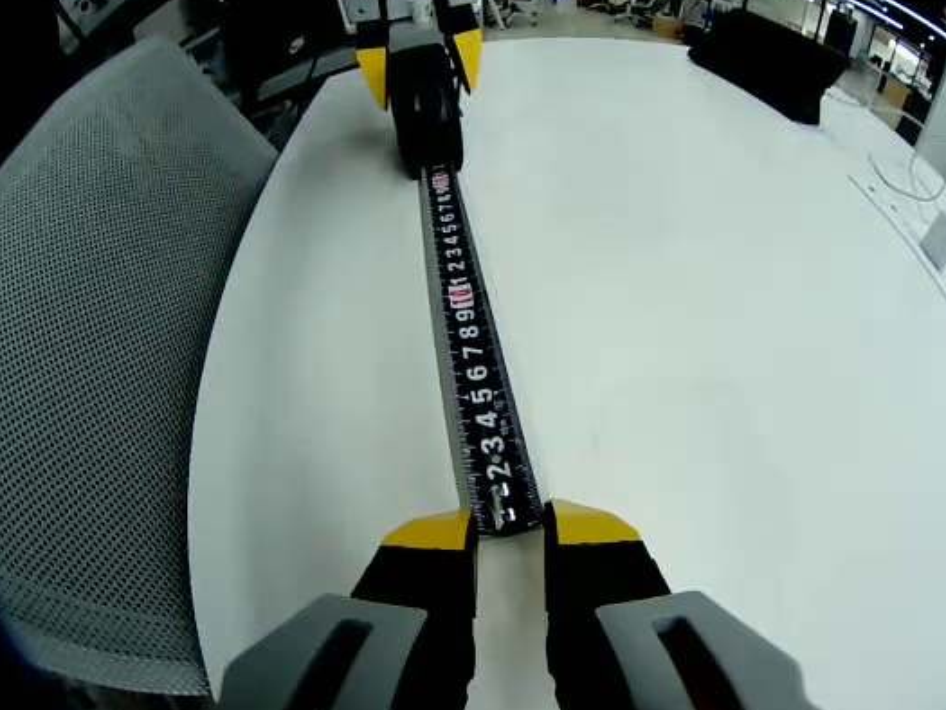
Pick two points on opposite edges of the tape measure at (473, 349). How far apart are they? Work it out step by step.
Actual span: about 2.6 cm
Edges: (441, 358), (500, 343)
Span in the image = sqrt((500 - 441)^2 + (358 - 343)^2) = 61 px
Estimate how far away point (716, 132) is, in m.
0.288
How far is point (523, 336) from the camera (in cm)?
17.2
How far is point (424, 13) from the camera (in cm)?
84.9
